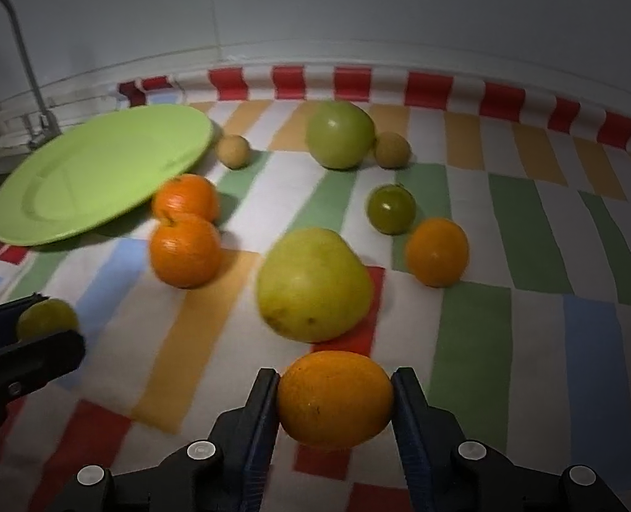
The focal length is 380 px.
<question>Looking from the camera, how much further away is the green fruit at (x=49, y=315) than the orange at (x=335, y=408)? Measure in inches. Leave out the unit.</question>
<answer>1.0</answer>
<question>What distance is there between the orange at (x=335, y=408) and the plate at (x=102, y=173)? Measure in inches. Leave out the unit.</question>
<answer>11.7</answer>
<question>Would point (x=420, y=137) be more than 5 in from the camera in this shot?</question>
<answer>Yes.</answer>
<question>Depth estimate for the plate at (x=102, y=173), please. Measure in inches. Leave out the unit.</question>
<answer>11.5</answer>
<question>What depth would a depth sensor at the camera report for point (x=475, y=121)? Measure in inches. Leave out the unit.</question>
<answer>12.7</answer>
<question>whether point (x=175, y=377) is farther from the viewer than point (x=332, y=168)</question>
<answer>No.</answer>
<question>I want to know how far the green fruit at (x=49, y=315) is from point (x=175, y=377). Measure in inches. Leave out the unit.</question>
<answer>2.5</answer>
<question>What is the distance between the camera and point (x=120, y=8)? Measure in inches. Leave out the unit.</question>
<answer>13.5</answer>
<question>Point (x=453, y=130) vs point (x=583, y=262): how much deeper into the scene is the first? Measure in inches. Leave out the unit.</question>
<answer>4.6</answer>
